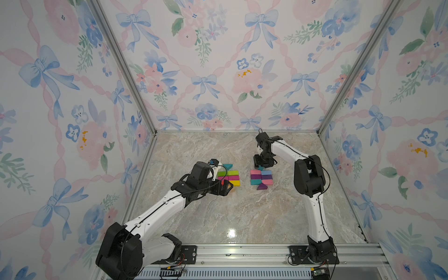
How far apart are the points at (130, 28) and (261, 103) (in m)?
0.768
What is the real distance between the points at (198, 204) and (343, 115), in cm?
98.1
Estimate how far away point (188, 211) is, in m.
0.879
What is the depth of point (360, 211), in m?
0.907
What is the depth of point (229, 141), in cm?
118.2
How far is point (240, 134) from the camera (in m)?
1.222
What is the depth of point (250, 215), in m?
0.868
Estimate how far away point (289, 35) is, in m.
0.812
